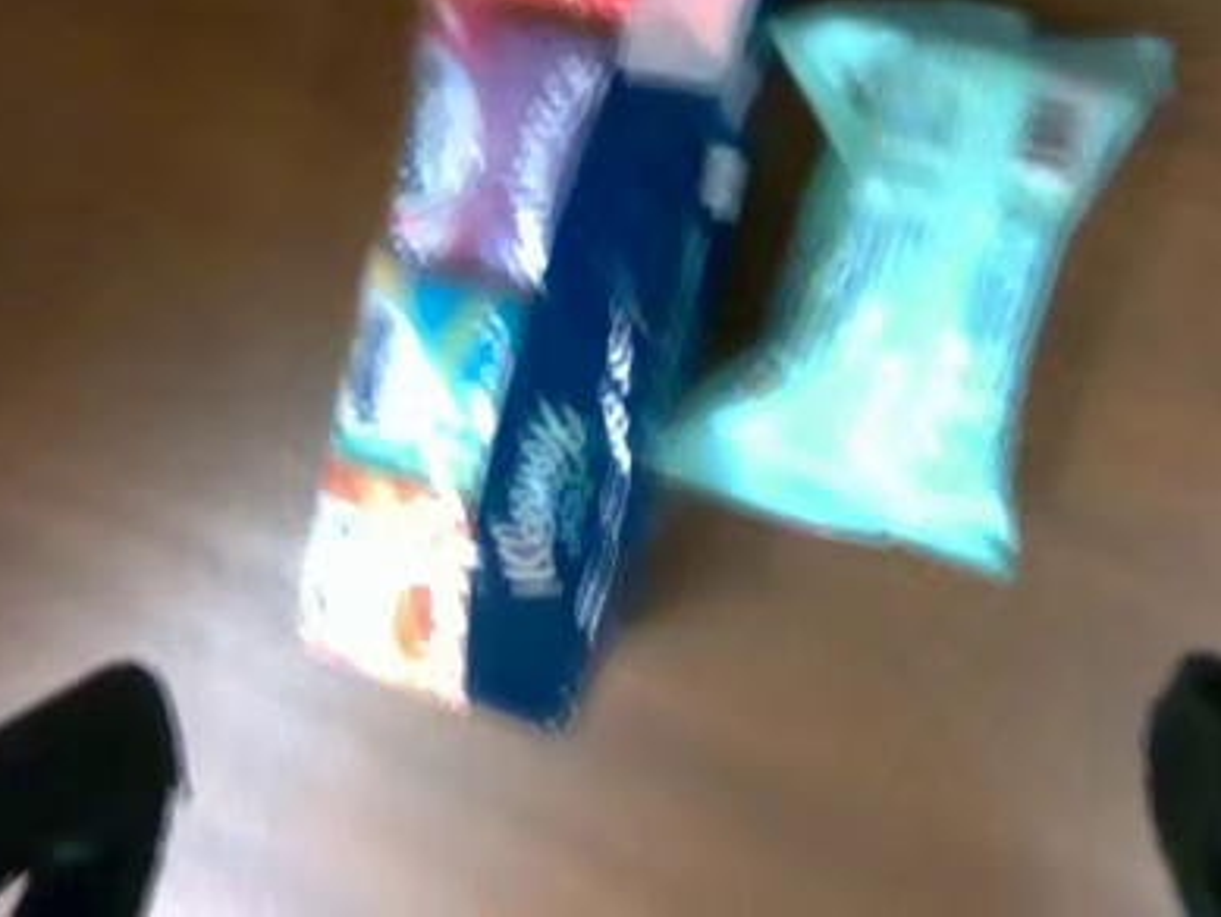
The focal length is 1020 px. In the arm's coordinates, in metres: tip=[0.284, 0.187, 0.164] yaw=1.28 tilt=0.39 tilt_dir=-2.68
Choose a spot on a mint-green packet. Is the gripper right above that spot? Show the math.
Mint-green packet: at (852, 431)
Where the gripper would land: (843, 407)
Error right in the picture ≈ 0.002 m
Error up in the picture ≈ -0.006 m
Picture right, in the arm's axes = (cos(yaw), sin(yaw)) = (cos(1.28), sin(1.28)) = (0.287, 0.958)
Picture up, in the arm's axes = (-sin(yaw), cos(yaw)) = (-0.958, 0.287)
Move = error right × picture right + error up × picture up = 0.002 × (0.287, 0.958) + (-0.006) × (-0.958, 0.287) = (0.006, 0.000) m
New position = tip + move = (0.284, 0.187) + (0.006, 0.000) = (0.290, 0.187) m
Distance to move = √(0.006² + 0.000²) = 0.006 m
Lined up (within 0.02 m)? 0.006 < 0.02, so yes
